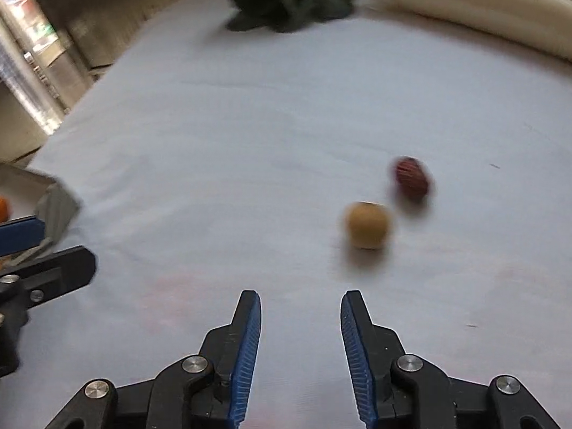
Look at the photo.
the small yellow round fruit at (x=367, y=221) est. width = 2.2 centimetres
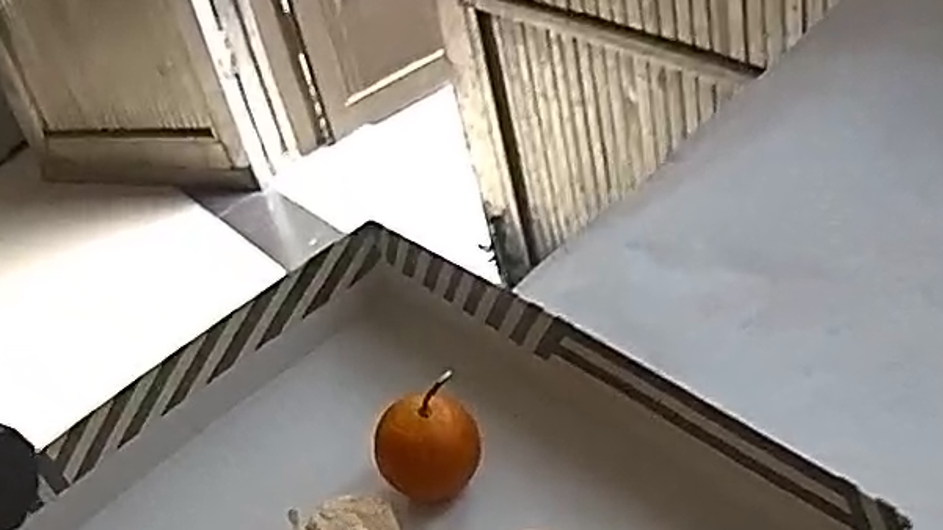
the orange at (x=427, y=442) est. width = 3.3 centimetres
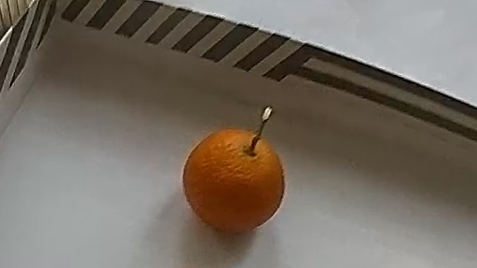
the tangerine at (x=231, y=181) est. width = 3.0 centimetres
